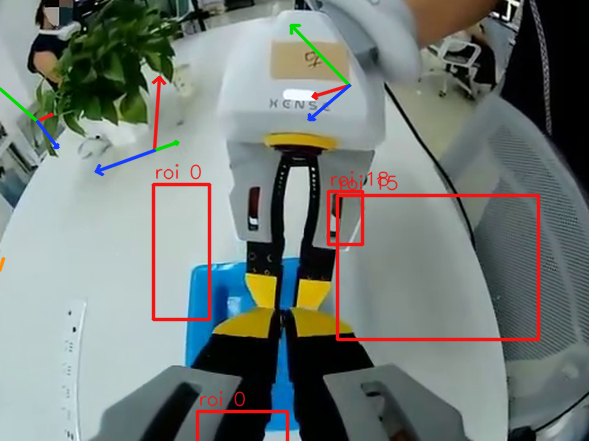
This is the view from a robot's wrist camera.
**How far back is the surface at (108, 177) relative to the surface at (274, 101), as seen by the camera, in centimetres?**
36.1 centimetres

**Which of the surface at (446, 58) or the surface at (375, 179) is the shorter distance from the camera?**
the surface at (375, 179)

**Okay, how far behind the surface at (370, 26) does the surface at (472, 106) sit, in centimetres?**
154.7 centimetres

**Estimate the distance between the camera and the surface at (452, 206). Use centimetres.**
31.4 centimetres

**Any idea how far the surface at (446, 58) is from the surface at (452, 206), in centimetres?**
200.2 centimetres

